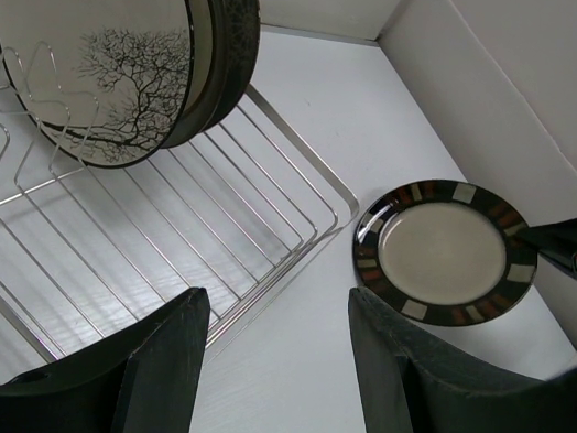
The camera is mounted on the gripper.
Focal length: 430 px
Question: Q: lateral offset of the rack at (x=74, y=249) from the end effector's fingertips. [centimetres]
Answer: Left 18.9 centimetres

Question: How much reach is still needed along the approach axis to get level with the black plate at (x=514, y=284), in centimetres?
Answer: About 20.0 centimetres

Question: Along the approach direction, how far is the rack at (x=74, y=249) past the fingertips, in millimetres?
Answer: About 157 millimetres

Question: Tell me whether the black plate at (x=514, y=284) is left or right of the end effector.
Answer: Right

